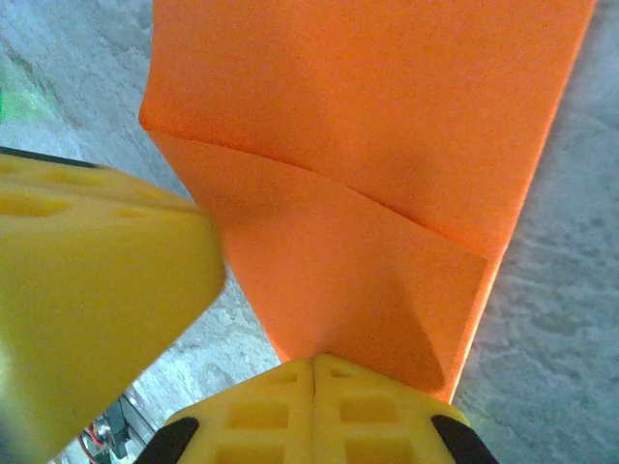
Query: What's the camera's distance to the paper located at (368, 126)?
Result: 6.3 centimeters
Query: What's the camera's distance to the spot at pixel (402, 251)?
Result: 6.5 centimeters
Query: What's the camera's distance to the spot at pixel (19, 75)?
Result: 19.7 centimeters
Query: What's the camera's distance to the spot at pixel (351, 255)?
Result: 7.3 centimeters
Query: What's the camera's distance to the spot at pixel (147, 155)?
Result: 12.4 centimeters
Query: What's the camera's distance to the spot at pixel (106, 76)?
Result: 12.8 centimeters
